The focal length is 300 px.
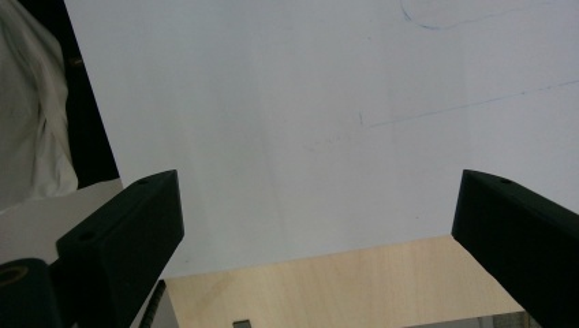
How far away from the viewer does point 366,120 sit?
345mm

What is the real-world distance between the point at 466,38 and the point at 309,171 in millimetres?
228

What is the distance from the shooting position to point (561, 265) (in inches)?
2.47

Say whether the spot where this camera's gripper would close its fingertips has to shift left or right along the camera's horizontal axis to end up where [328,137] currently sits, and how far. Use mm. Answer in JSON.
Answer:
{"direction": "right", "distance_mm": 37}

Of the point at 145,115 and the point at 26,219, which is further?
the point at 26,219

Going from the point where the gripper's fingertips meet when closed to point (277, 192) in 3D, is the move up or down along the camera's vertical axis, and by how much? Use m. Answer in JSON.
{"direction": "down", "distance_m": 0.028}

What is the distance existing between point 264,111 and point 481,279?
382mm

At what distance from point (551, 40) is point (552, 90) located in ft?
0.178

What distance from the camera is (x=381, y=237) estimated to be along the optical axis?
0.368m

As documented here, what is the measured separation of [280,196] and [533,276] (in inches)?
11.92

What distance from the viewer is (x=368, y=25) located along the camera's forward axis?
1.071ft

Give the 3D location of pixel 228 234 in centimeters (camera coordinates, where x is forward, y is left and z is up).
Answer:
(37.6, 7.6, -8.9)

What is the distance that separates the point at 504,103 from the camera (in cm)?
33.5

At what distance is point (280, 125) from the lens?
34.9 cm

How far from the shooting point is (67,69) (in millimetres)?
571

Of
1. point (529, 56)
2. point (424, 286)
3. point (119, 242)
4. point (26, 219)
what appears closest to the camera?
point (119, 242)

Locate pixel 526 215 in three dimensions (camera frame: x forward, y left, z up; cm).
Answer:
(7.0, -5.7, -1.2)

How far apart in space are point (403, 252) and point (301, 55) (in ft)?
0.972

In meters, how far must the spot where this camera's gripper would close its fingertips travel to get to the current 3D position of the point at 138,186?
0.059

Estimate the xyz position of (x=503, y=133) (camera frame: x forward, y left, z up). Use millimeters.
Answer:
(340, -247, 35)

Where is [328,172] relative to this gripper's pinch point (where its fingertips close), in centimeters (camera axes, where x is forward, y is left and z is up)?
(24.5, -3.8, -0.4)

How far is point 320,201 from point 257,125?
0.119 meters

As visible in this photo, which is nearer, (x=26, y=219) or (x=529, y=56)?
(x=529, y=56)

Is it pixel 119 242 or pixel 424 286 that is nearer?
pixel 119 242

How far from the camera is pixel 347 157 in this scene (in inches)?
13.90

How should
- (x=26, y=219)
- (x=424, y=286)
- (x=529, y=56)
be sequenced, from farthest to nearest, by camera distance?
(x=26, y=219)
(x=424, y=286)
(x=529, y=56)

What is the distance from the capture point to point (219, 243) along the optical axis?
0.379 meters
